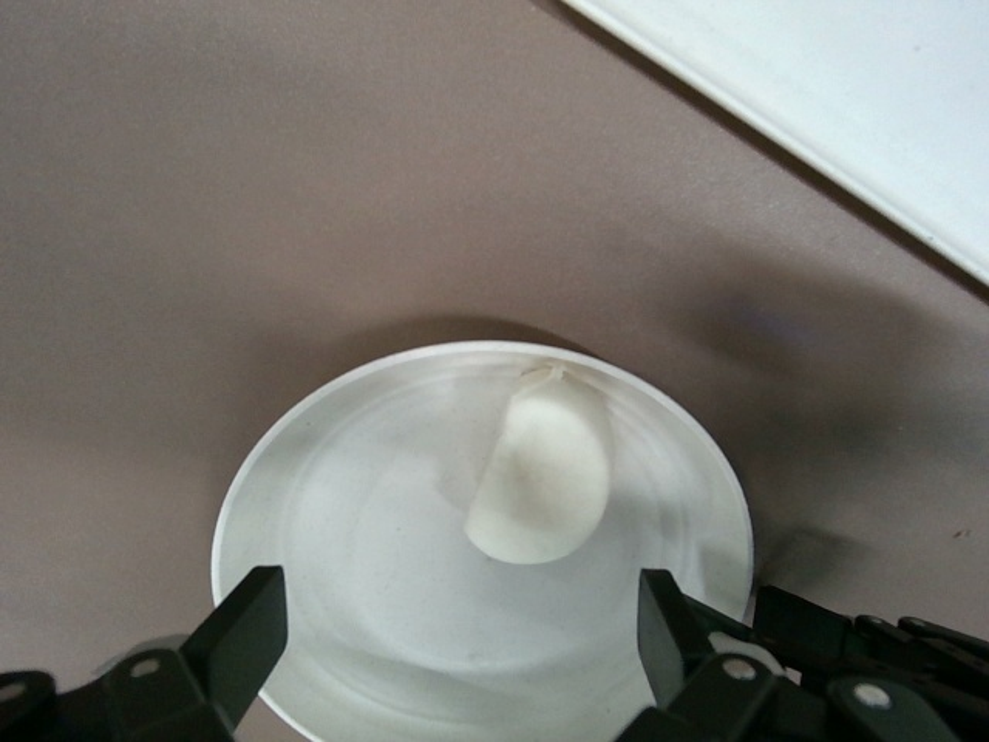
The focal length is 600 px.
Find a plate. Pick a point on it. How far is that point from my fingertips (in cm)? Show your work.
Where the fingertips would meet: pixel (461, 604), depth ≈ 16.4 cm
Plate: pixel (424, 640), depth ≈ 24.9 cm
Forward = object depth - fingertip depth = 24.9 - 16.4 = 8.5 cm
Right of the fingertips ≈ -2.1 cm
Down from the fingertips ≈ 4.7 cm
Total distance = √(forward² + right² + down²) = √(8.5² + (-2.1)² + 4.7²) = 9.9 cm
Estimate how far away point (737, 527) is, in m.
0.217
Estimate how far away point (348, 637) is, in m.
0.243
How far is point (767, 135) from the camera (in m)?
0.188
